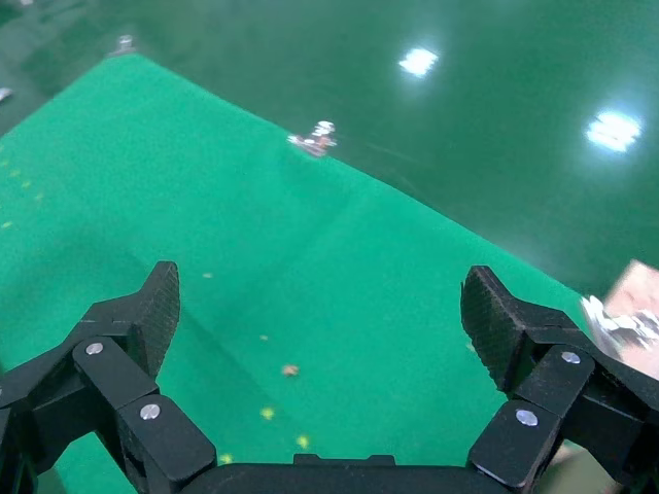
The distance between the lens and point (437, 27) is 743 millimetres.
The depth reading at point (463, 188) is 609 millimetres.
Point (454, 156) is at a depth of 634 millimetres.
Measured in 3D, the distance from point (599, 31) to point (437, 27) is 229 millimetres.
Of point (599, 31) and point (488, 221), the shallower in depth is point (488, 221).
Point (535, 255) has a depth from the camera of 550 millimetres.
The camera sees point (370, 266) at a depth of 585 millimetres.
